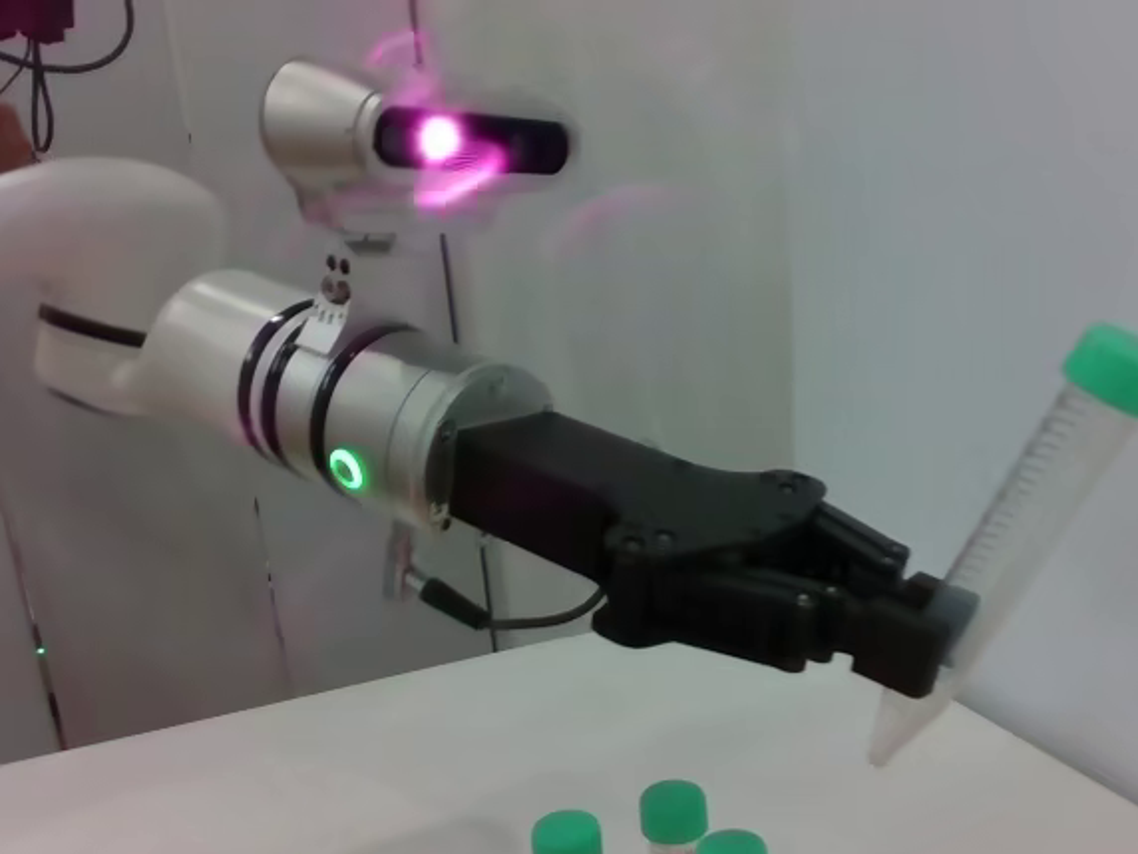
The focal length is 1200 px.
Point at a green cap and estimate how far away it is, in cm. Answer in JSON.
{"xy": [568, 835], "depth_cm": 29.6}
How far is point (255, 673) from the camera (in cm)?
205.1
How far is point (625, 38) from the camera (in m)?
1.284
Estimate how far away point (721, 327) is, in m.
1.221
